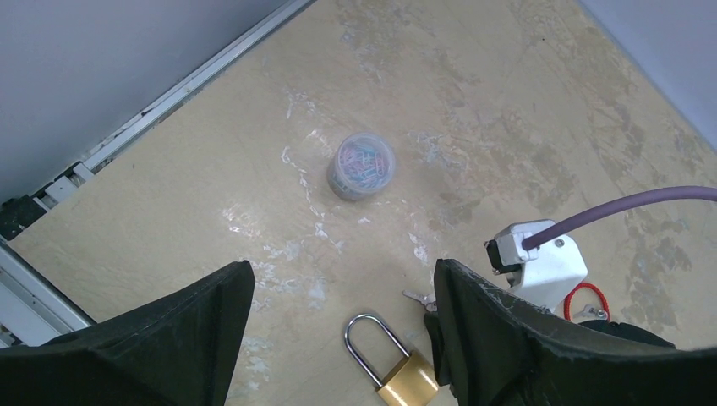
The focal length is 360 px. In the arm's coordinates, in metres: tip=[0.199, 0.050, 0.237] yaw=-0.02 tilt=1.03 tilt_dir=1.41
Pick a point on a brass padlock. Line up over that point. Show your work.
Brass padlock: at (407, 388)
Spot straight below the gripper: (301, 272)
Gap right in the image ≈ 0.107 m
Gap up in the image ≈ -0.114 m
Image right, in the arm's axes = (cos(yaw), sin(yaw)) = (cos(-0.02), sin(-0.02)) = (1.000, -0.020)
Image up, in the arm's axes = (-sin(yaw), cos(yaw)) = (0.020, 1.000)
Move = gap right × image right + gap up × image up = 0.107 × (1.000, -0.020) + (-0.114) × (0.020, 1.000) = (0.105, -0.116) m
Goal = tip + move = (0.199, 0.050) + (0.105, -0.116) = (0.304, -0.066) m
Distance to move = √(0.105² + (-0.116)²) = 0.156 m
Lined up to begin with (within 0.02 m)? 0.156 ≥ 0.02, so no
